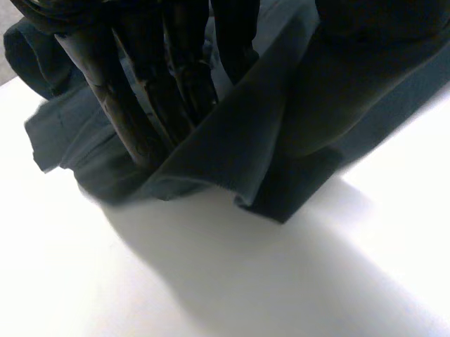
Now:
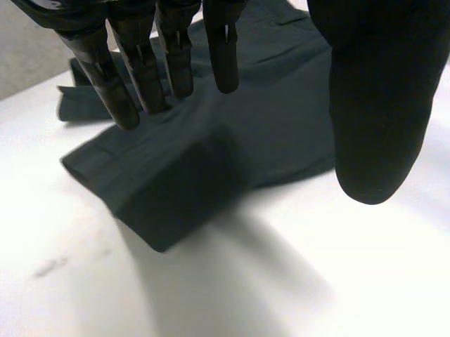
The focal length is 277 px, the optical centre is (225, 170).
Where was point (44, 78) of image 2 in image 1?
[9, 78]
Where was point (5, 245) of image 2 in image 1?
out of view
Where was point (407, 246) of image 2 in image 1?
out of view
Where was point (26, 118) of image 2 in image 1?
out of view
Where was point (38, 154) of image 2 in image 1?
out of view
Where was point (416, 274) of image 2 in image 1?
out of view
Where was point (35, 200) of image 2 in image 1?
out of view
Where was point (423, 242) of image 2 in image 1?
out of view
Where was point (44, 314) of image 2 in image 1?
out of view
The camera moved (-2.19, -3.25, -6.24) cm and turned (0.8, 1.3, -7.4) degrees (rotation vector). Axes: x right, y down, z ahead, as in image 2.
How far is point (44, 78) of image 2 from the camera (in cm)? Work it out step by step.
In image 1: (9, 78)
Lens distortion: small
With the camera's turn undone = (9, 78) rotated by (-0.8, -1.3, 7.4) degrees = (14, 53)
Disparity in x = 14 - 44 = -30 px
Pixels from centre = 14 - 225 = -211 px
Depth = (focal length * move right - pixels from centre * move ahead) / disparity = (277 * (-2.19) - (-211) * (-6.24)) / (-30) = (-606.63 - 1316.64) / (-30) = -1923.27 / (-30) = 64.1 cm
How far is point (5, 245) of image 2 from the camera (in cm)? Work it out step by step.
In image 1: out of view, so can't triangulate
Depth by eye: about 25.8 cm
